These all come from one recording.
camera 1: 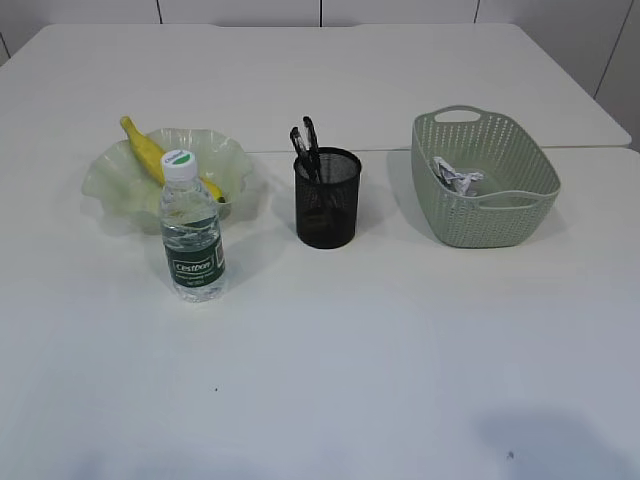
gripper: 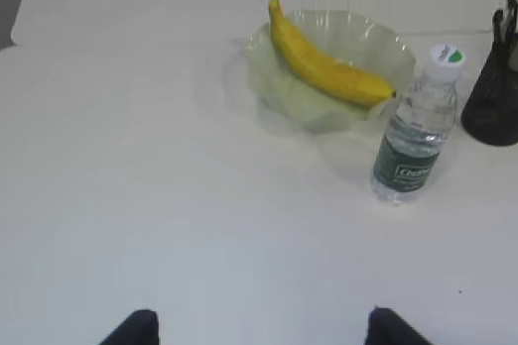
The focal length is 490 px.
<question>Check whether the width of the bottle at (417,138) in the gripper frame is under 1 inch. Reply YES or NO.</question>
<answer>NO</answer>
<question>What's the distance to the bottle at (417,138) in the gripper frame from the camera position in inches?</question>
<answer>18.5</answer>
